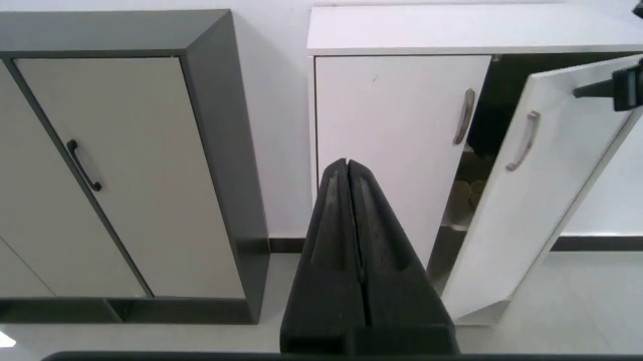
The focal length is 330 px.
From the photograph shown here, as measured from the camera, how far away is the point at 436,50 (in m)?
0.491

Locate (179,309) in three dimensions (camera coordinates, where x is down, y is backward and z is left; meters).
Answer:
(0.384, -1.015, 0.438)

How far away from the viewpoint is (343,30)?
0.558 metres

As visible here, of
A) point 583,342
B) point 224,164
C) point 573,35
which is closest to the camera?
point 573,35

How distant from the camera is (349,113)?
0.550 metres

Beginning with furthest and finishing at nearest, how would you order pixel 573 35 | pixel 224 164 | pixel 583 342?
pixel 583 342 > pixel 224 164 > pixel 573 35

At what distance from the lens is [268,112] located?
34.71 inches

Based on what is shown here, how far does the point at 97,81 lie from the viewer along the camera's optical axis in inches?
20.43

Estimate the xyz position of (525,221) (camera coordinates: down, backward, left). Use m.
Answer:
(0.076, -0.699, -0.439)

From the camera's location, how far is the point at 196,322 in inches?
40.03

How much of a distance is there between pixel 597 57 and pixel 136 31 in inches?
30.59

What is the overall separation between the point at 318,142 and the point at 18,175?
23.24 inches

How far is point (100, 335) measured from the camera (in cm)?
99.1

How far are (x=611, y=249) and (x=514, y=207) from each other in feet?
3.025

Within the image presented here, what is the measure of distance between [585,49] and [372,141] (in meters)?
0.355

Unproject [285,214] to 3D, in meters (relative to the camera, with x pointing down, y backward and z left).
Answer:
(0.097, -1.121, 0.119)

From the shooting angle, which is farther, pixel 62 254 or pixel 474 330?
pixel 474 330

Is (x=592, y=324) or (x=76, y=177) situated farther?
(x=592, y=324)

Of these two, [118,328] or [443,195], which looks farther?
[118,328]

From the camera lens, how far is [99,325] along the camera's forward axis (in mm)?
1014

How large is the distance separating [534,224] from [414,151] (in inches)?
13.95

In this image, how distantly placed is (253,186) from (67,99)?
1.635ft

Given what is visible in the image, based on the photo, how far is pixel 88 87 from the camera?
0.525m
